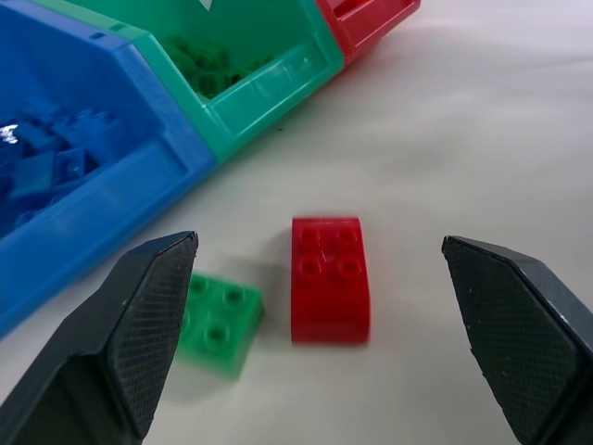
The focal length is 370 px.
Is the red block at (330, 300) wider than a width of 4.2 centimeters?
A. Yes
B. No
B. No
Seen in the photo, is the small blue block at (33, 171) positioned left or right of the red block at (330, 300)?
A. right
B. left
B. left
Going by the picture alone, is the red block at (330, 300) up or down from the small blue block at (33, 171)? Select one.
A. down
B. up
A. down
